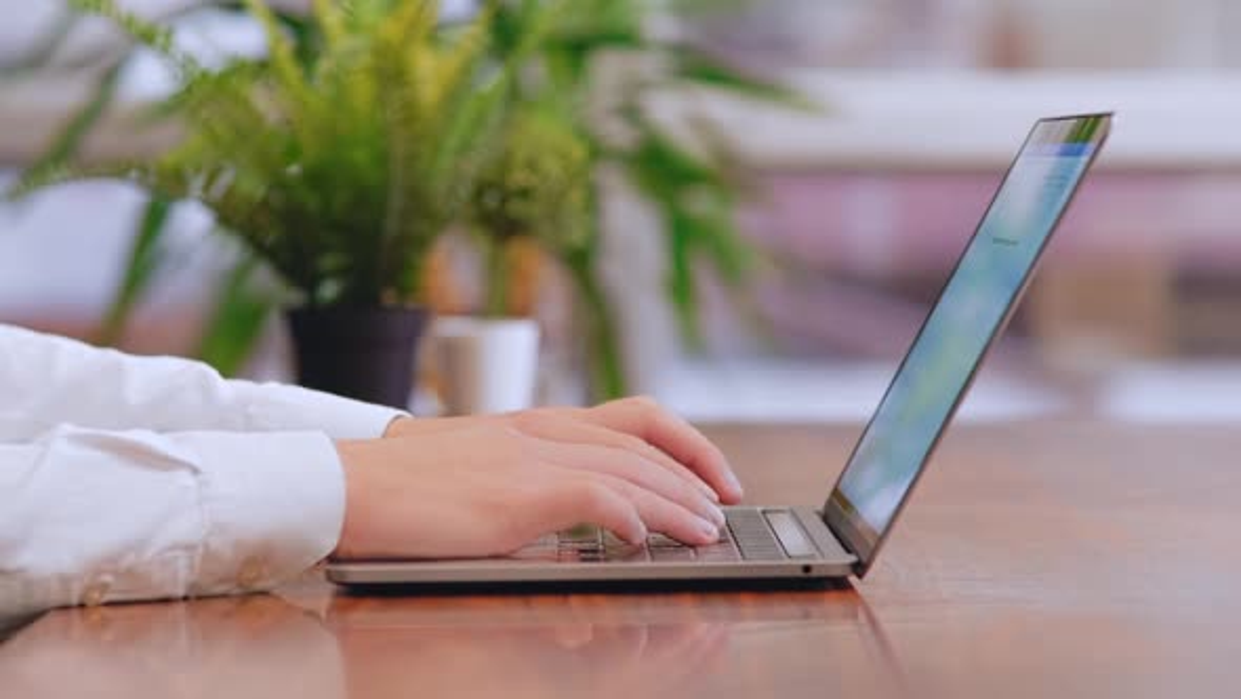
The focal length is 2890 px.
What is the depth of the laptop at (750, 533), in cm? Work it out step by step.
Endpoints: (350, 584), (1106, 113)
Real span ≈ 36.4 cm
Span in the image = √((1106 - 350)² + (584 - 113)²) = 891 px
Distance = focal length · real span / span in the image = 2890 · 36.4 / 891 = 118.1 cm
